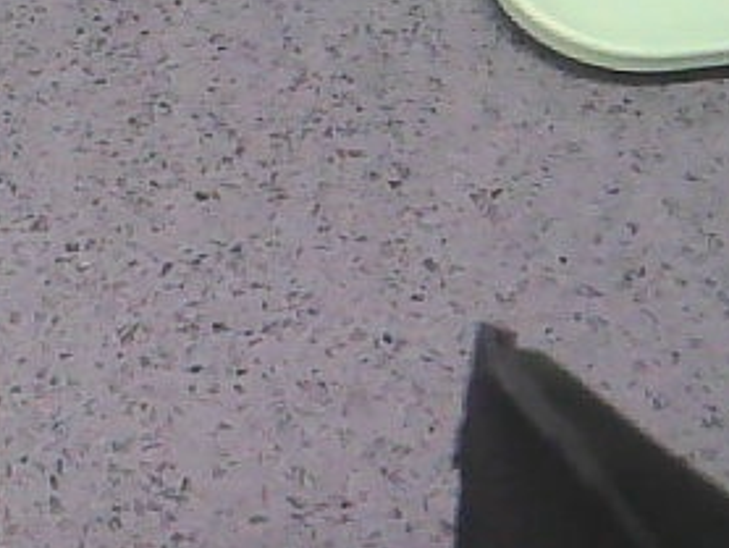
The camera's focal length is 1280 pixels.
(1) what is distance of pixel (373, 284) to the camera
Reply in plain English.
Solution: Pixel (373, 284) has a depth from the camera of 11.1 inches.
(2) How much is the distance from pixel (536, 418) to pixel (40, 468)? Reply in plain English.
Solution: Pixel (40, 468) lies at a distance from pixel (536, 418) of about 6.6 inches.
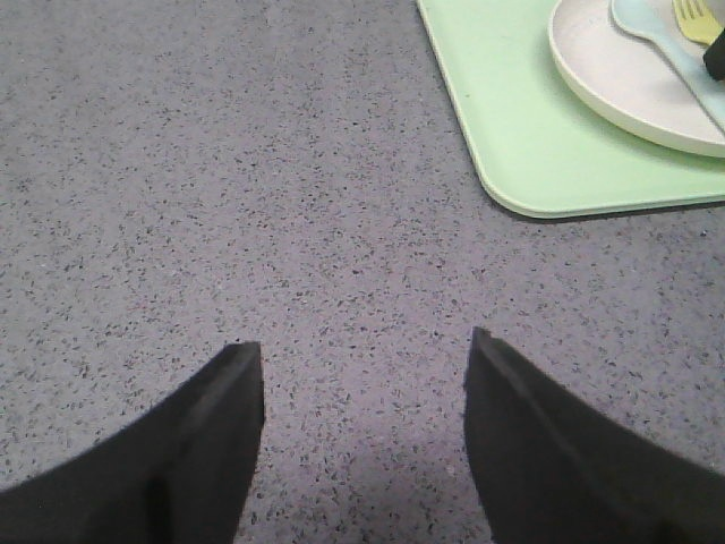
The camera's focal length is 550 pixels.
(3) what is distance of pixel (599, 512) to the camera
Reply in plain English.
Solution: Pixel (599, 512) has a depth from the camera of 2.6 inches.
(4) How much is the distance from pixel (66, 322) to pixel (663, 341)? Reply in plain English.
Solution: Pixel (663, 341) lies at a distance from pixel (66, 322) of about 11.4 inches.
